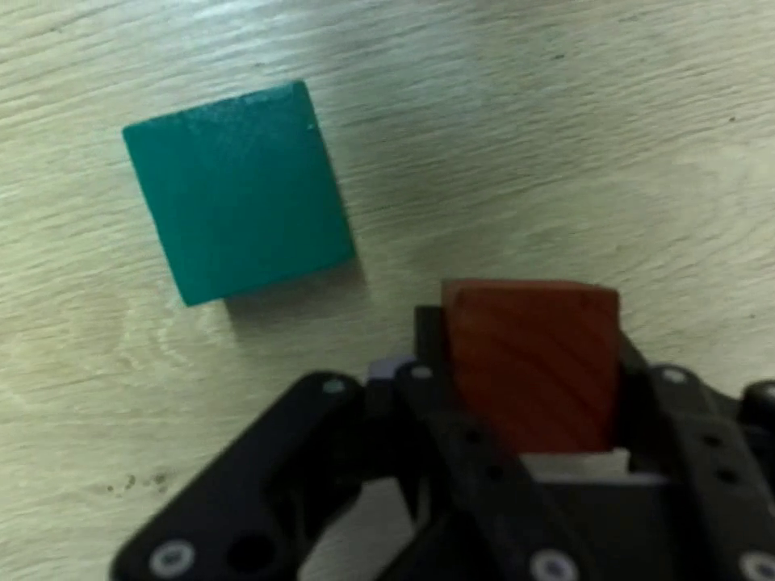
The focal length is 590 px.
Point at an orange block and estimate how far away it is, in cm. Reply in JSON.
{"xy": [534, 371], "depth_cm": 13.8}
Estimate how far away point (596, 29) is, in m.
0.214
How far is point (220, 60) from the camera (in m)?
0.198
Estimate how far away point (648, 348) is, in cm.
23.9
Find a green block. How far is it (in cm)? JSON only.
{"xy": [242, 194], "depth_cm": 15.7}
